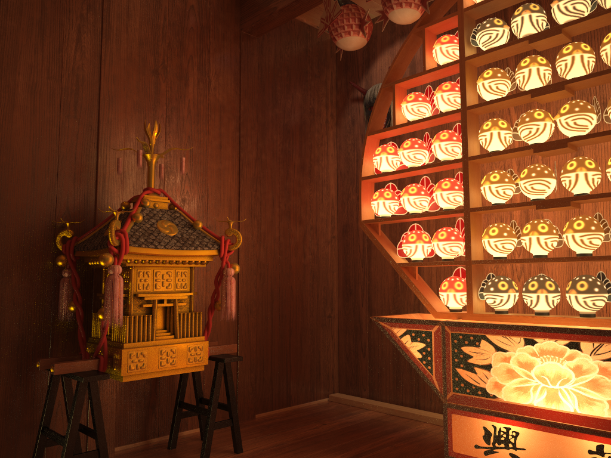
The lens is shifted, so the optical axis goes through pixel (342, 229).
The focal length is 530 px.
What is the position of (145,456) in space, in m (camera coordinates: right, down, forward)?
(-0.89, 1.03, 2.39)

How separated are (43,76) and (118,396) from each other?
151cm

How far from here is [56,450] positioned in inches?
90.3

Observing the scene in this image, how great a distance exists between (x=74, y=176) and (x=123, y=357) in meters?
0.92

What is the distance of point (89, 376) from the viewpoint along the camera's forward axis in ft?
6.28

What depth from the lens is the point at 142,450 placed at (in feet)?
8.11

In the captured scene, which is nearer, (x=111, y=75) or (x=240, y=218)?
(x=111, y=75)

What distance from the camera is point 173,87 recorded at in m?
2.83

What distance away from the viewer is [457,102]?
7.69 feet

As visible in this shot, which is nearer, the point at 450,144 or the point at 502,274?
the point at 450,144

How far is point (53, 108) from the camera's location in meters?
2.39

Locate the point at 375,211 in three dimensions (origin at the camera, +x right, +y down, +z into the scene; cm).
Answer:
(16, -9, 260)

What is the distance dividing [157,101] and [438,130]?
1.58 m

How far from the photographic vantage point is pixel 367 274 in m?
3.43

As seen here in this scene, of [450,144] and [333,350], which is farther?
[333,350]

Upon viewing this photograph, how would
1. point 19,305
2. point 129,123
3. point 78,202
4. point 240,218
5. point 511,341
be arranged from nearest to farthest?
point 511,341, point 19,305, point 78,202, point 129,123, point 240,218

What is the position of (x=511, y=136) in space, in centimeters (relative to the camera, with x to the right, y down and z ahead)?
(70, -38, 217)

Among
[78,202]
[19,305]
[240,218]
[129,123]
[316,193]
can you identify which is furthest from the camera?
[316,193]

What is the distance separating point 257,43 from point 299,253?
133 cm

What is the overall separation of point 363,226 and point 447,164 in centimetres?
55

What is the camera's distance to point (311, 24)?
360 cm

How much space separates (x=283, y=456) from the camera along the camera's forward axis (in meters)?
2.37

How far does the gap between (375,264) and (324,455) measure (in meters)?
1.32
